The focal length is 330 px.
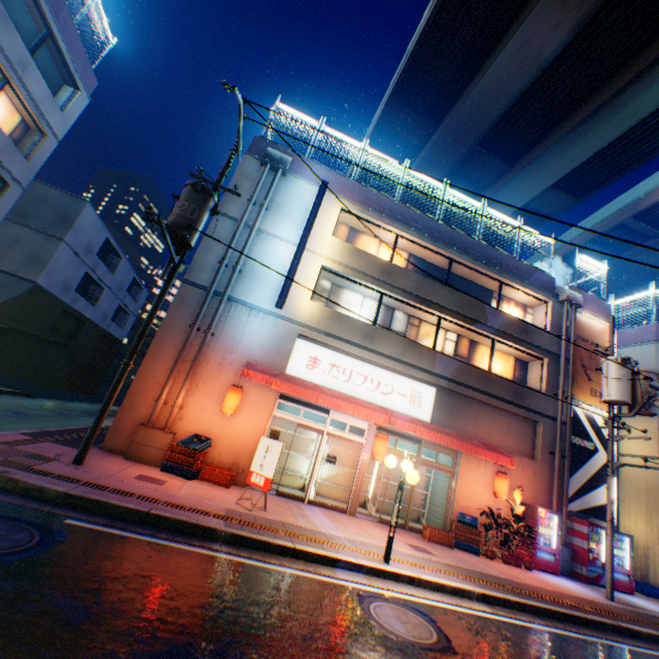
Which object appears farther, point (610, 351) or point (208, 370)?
point (610, 351)

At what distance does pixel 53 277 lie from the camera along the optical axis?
2017 centimetres

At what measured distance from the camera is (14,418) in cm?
1124

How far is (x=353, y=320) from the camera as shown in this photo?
1289 cm

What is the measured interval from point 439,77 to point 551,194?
13.3 metres

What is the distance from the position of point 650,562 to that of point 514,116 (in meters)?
26.1

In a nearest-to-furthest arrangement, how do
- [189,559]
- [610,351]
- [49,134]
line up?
[189,559] < [610,351] < [49,134]

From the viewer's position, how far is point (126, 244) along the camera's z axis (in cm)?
7250

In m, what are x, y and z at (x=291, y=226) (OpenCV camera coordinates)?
(-1.50, -4.12, 13.13)

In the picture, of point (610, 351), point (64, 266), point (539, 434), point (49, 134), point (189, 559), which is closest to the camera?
point (189, 559)

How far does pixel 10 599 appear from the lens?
10.2ft

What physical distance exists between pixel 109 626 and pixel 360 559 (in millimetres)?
4909

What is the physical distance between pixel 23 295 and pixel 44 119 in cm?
955

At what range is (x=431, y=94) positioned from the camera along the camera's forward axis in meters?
22.8

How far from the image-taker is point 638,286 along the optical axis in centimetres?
3253

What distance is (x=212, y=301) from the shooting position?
1155cm

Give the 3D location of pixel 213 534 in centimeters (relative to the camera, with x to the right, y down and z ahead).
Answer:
(-212, 375, 602)

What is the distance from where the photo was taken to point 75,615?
10.4ft

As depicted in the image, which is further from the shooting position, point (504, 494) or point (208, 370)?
point (504, 494)

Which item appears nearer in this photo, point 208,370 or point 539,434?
point 208,370

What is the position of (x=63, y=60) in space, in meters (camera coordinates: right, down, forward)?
(-11.96, -12.10, 14.80)

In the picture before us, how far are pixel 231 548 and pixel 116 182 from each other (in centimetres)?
8994

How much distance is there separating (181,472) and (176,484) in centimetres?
100
